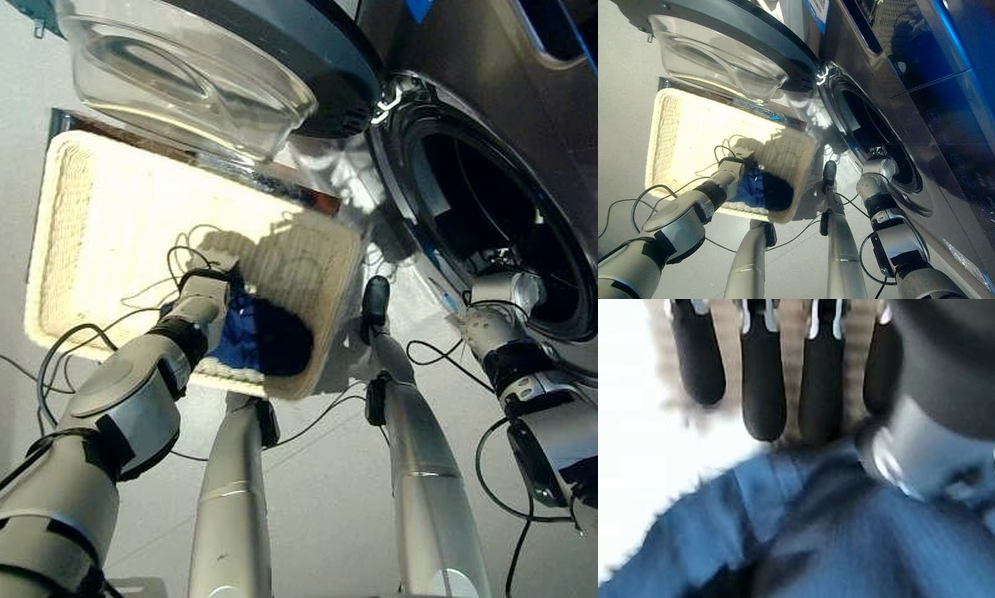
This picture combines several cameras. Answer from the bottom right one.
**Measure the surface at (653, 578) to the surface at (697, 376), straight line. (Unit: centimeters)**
7 cm

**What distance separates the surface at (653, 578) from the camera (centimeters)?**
14 cm

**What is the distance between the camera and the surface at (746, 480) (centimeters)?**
14 cm

